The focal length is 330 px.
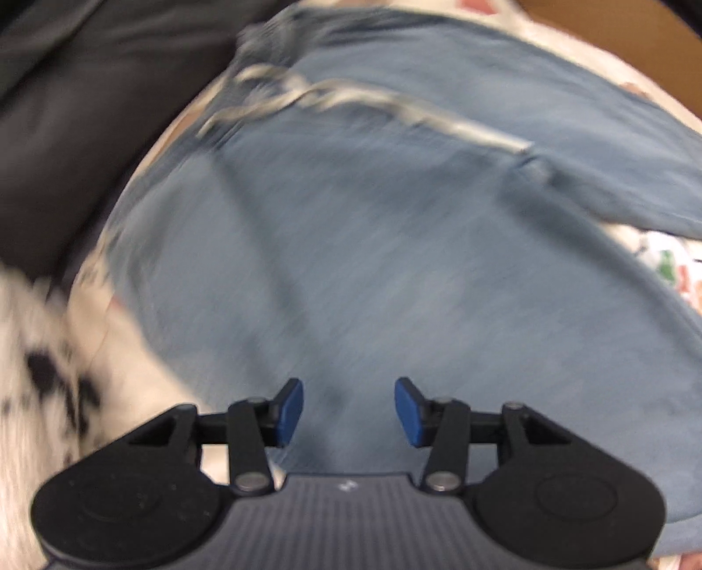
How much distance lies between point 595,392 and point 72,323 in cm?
44.5

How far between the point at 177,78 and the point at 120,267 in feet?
0.840

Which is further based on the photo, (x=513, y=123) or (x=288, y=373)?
(x=513, y=123)

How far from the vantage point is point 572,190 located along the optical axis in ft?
0.662

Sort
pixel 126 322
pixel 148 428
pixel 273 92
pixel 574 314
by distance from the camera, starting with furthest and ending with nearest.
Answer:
pixel 273 92
pixel 126 322
pixel 574 314
pixel 148 428

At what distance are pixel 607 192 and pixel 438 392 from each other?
229 mm

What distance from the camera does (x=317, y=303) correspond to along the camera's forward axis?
20.9 cm

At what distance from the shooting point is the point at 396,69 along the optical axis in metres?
0.257

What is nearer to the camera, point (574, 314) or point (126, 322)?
point (574, 314)

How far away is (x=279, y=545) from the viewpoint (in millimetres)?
45

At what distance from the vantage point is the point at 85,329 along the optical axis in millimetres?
231

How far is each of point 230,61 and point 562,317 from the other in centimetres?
46.6

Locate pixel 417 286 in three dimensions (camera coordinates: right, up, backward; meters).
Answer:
(0.046, 0.015, -0.203)

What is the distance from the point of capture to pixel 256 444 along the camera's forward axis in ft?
0.256

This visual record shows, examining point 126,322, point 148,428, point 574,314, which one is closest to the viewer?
point 148,428

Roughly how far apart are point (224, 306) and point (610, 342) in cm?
27.4

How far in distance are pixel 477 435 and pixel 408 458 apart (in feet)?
0.312

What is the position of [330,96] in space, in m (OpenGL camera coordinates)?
(-0.014, 0.190, -0.245)

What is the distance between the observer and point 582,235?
18.7 centimetres

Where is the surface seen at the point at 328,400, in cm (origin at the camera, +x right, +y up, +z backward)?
(-1.0, -5.5, -19.2)

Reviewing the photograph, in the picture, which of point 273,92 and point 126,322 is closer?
point 126,322

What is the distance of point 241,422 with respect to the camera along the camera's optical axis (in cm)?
9.0

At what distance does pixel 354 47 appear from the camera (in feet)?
0.910
